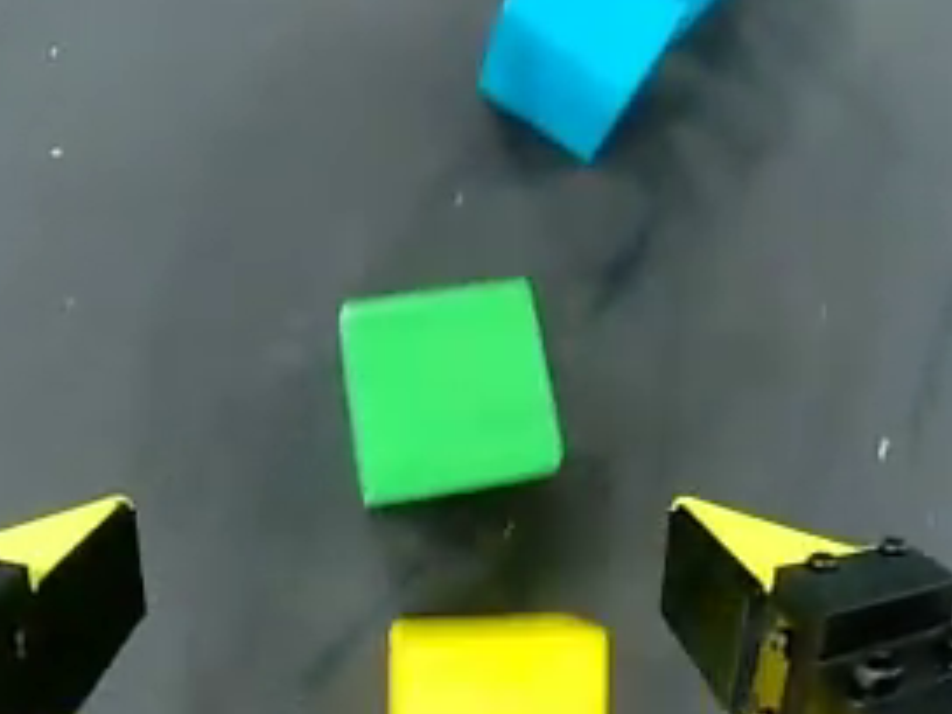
If the robot collected items in top-down order as shown in the photo, which of the blue cube at (x=582, y=33) or the yellow cube at (x=495, y=694) would be collected later?

the yellow cube

Suppose the image is mirrored top-to-bottom; is the blue cube at (x=582, y=33) then positioned lower in it than the green cube at (x=449, y=390)?

yes

A robot reported the yellow cube at (x=495, y=694) as the less distant object compared with the blue cube at (x=582, y=33). Was that report accurate?

yes

If a loop walks image rows from top to bottom, which of the yellow cube at (x=495, y=694) or the green cube at (x=449, y=390) does it hit last?

the yellow cube

